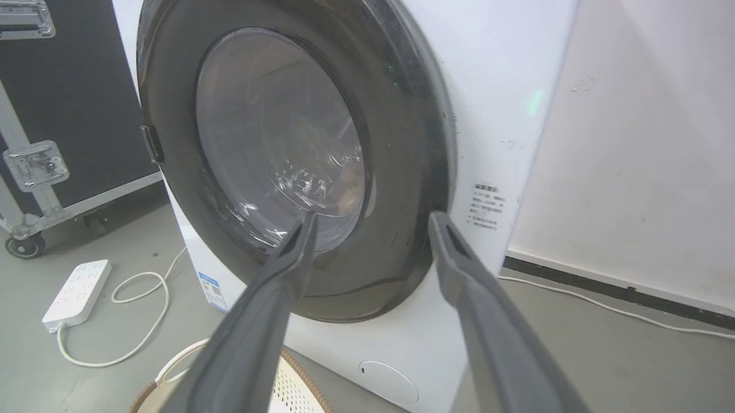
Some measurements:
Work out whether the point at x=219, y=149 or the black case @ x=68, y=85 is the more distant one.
The black case @ x=68, y=85.
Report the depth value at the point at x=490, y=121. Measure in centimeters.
23.8 cm.
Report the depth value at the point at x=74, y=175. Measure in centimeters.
85.2 cm.
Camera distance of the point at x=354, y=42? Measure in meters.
0.224 m.
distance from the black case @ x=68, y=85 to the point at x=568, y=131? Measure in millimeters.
1382 mm.
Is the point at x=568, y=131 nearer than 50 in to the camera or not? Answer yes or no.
Yes.
